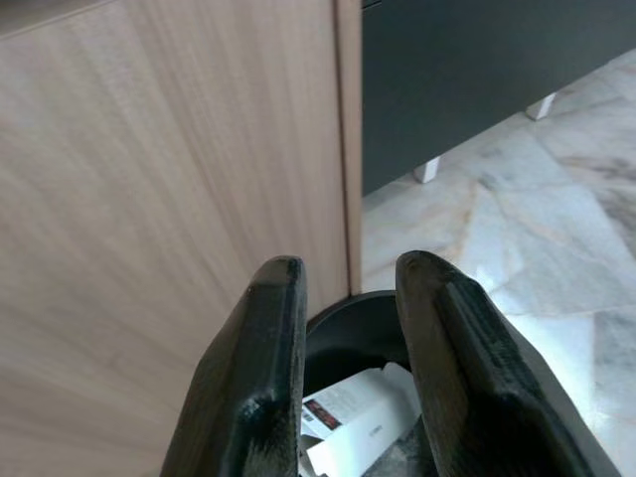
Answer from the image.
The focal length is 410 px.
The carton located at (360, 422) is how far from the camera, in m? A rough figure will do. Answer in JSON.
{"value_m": 0.51}
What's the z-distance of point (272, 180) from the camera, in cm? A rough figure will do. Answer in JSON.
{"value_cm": 31}
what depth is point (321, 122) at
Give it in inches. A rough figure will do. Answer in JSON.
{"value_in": 12}
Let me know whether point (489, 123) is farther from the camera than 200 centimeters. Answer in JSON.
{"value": false}
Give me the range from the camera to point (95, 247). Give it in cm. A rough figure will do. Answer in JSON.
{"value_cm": 26}
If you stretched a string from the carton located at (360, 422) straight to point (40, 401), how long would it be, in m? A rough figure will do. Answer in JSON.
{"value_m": 0.35}
